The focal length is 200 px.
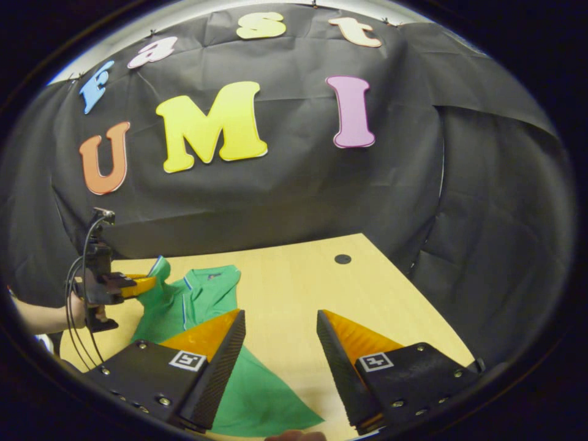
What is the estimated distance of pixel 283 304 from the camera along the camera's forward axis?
428mm

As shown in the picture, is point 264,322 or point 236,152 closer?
point 264,322

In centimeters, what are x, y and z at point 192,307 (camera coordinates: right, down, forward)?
(-24.7, 24.2, 38.7)

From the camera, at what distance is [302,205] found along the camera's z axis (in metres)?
0.648

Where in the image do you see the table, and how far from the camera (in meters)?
(294, 287), 0.483 meters

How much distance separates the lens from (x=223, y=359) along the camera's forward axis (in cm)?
7.4

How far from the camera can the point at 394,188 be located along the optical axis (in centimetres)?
66.0

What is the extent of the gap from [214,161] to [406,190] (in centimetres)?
69.9

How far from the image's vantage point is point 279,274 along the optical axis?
1.772 feet

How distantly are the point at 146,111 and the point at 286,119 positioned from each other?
1.646 feet

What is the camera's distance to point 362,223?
0.713 m

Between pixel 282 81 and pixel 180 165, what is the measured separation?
447 mm

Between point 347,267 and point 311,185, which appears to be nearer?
point 347,267

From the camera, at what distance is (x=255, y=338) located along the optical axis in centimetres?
32.9

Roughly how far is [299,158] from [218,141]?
25.8 cm

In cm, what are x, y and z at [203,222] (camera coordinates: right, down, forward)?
(-30.6, 0.4, 61.6)

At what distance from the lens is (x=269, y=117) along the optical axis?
1.695 ft

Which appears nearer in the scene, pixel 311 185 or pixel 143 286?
pixel 143 286
